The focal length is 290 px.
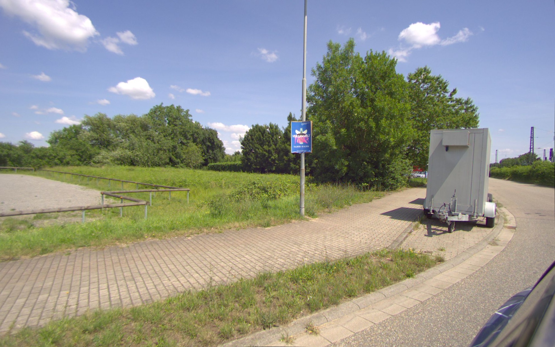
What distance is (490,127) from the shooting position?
24.5 ft

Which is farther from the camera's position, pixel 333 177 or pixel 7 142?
pixel 7 142

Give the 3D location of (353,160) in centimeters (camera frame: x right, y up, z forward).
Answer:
(500, 60, 1793)

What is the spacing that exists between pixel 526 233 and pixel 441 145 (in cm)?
296

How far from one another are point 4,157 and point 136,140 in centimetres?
2285

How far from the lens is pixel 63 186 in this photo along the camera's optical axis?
87.3 ft

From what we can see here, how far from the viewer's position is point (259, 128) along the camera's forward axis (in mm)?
52518

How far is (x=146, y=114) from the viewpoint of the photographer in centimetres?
7730

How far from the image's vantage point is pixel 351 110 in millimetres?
17057

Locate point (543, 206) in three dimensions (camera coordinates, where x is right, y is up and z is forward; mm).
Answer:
(12388, -1629, 13200)

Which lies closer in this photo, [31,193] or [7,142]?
[31,193]

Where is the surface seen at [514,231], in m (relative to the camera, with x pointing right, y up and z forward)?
(6.41, -1.56, 7.63)

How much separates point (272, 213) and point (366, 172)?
11.5 meters

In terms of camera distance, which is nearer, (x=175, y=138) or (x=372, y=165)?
(x=372, y=165)

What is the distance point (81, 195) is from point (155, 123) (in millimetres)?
60838

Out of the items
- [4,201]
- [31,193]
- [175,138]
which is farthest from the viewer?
[175,138]

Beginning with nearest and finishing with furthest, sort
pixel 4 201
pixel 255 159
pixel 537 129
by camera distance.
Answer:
pixel 4 201 → pixel 255 159 → pixel 537 129

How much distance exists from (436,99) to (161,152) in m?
63.2

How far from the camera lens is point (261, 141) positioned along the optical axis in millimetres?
52016

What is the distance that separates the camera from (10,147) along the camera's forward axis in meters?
53.0

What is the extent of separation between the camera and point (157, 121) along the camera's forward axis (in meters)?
75.7

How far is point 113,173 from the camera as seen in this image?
121 feet

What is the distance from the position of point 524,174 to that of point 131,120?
85.0 meters
